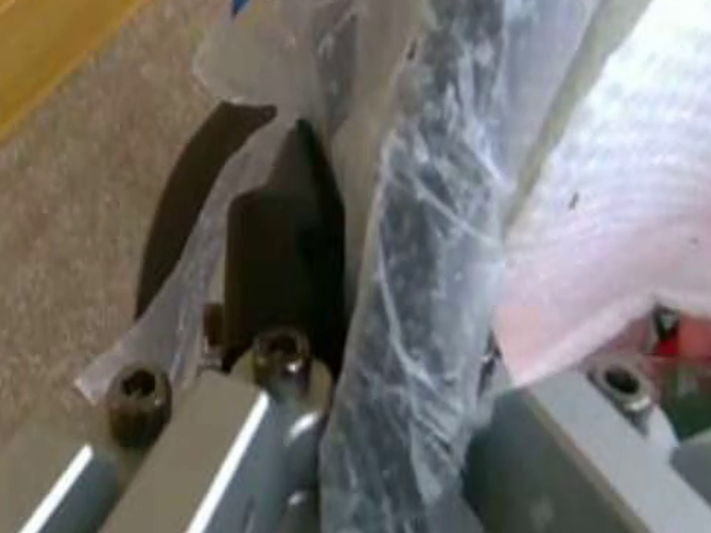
Seen from the camera, pixel 397,469 lies at a depth of 10 cm.
Seen from the camera, pixel 21,89 lies at a depth of 39 cm.
Seen from the camera, pixel 28,349 lies at a depth of 38 cm.
Seen from the camera, pixel 643,469 lies at a depth of 9 cm.
Seen from the camera, pixel 269,522 lies at a depth of 10 cm.
Seen from the camera, pixel 600,519 lies at a depth of 8 cm.
